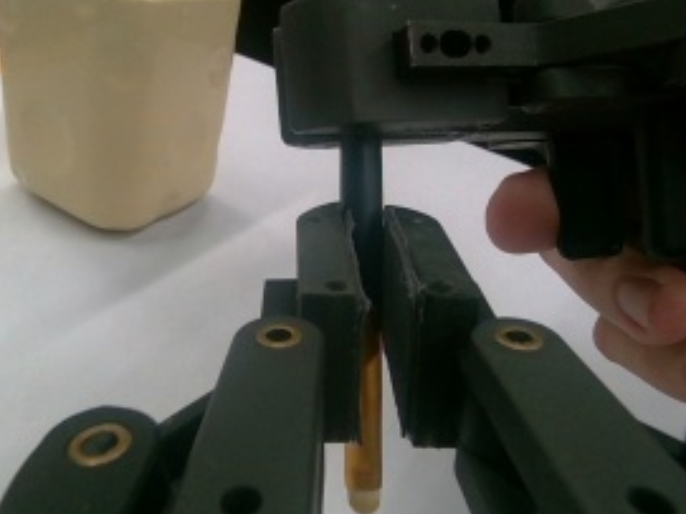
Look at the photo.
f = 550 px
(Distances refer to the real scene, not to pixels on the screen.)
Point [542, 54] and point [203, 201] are 9.2 inches apart.
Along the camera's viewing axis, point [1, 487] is 5.9 inches out.
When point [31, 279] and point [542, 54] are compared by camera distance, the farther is point [31, 279].
